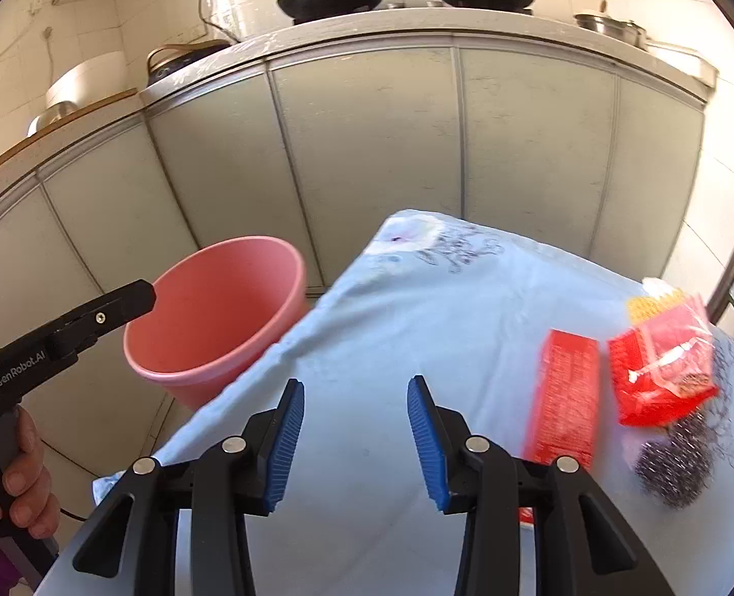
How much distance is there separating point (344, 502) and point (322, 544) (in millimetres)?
31

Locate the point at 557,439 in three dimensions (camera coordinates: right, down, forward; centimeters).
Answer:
(11.1, 8.0, 14.3)

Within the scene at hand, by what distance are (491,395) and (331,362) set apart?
12.2 cm

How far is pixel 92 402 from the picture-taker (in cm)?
46.1

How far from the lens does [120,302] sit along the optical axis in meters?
0.12

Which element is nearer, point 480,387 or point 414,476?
point 414,476

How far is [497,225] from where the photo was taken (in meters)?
0.73

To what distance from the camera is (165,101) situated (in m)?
0.56

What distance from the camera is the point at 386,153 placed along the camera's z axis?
0.65 meters

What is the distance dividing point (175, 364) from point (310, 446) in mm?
272

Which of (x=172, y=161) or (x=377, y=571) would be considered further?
(x=172, y=161)

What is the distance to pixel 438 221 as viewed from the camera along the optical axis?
333 mm

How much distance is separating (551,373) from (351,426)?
5.41 inches

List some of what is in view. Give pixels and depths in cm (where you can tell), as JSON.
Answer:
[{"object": "light blue floral cloth", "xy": [430, 326], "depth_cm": 25.1}, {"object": "crumpled red bag", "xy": [664, 372]}, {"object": "flat red packet", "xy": [565, 397], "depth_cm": 16.1}, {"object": "steel wool ball", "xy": [674, 471]}]

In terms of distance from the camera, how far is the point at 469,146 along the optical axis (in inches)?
23.95

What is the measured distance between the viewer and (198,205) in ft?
2.56

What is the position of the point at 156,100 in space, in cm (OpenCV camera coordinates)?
(-53.0, -51.3, 54.5)
